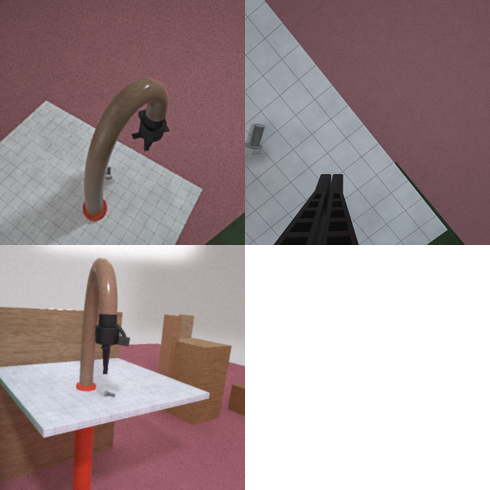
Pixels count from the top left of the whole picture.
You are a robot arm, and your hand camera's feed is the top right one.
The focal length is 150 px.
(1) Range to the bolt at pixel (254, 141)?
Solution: 22 centimetres
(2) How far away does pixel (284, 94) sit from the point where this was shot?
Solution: 24 centimetres
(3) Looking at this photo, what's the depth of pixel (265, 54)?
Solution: 23 centimetres
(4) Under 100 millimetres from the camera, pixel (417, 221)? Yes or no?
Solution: No
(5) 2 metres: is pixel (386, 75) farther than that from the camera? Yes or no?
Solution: No
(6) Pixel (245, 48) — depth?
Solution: 22 centimetres
